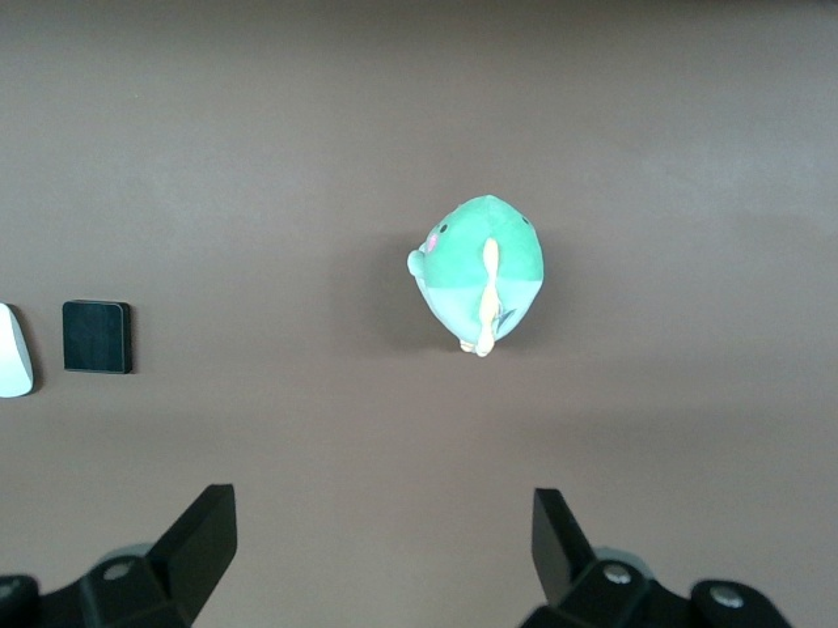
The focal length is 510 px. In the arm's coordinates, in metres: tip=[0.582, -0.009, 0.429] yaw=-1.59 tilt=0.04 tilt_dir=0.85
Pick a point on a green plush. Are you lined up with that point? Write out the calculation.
Green plush: pixel (478, 264)
Where the gripper would land: (419, 332)
Error right in the image ≈ 0.053 m
Error up in the image ≈ 0.077 m
Image right, in the arm's axes = (cos(yaw), sin(yaw)) = (cos(-1.59), sin(-1.59)) = (-0.019, -1.000)
Image up, in the arm's axes = (-sin(yaw), cos(yaw)) = (1.000, -0.019)
Move = error right × image right + error up × image up = 0.053 × (-0.019, -1.000) + 0.077 × (1.000, -0.019) = (0.076, -0.054) m
Goal = tip + move = (0.582, -0.009) + (0.076, -0.054) = (0.658, -0.063) m
Length of the move = √(0.076² + (-0.054)²) = 0.093 m
Lined up (within 0.02 m)? 0.093 ≥ 0.02, so no
